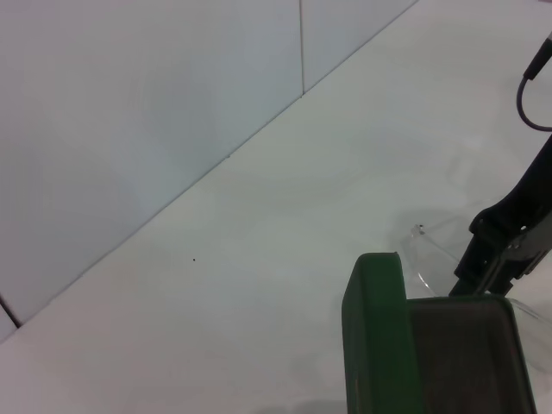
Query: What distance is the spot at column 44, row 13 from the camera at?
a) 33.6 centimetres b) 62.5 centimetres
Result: a) 33.6 centimetres
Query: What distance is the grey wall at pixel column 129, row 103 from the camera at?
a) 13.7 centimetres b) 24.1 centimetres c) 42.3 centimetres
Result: c) 42.3 centimetres
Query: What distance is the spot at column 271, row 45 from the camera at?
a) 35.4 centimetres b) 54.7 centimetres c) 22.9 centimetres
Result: b) 54.7 centimetres
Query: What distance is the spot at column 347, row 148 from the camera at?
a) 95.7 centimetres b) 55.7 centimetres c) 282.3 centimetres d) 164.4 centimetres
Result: b) 55.7 centimetres
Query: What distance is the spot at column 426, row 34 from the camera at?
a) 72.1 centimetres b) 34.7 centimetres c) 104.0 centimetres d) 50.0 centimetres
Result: a) 72.1 centimetres
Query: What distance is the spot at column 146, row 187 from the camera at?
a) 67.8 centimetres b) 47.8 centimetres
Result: b) 47.8 centimetres
